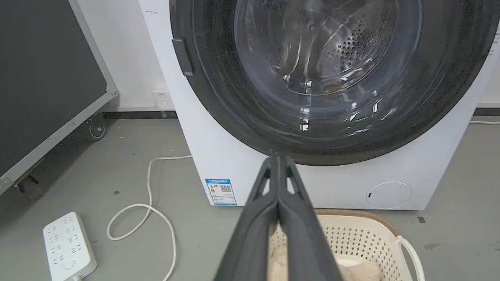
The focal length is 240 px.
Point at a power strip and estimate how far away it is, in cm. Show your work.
Location: (73, 264)
Endpoints: (47, 259), (89, 244)
Apparent size = sqrt((89 - 47)^2 + (259 - 244)^2) = 45 px
Physical size: about 11.2 cm
Distance = focal length * physical size / apparent size = 240 * 11.2 / 45 = 59.7 cm
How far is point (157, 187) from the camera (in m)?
0.83
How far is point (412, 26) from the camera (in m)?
0.39
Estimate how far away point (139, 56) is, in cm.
102.7
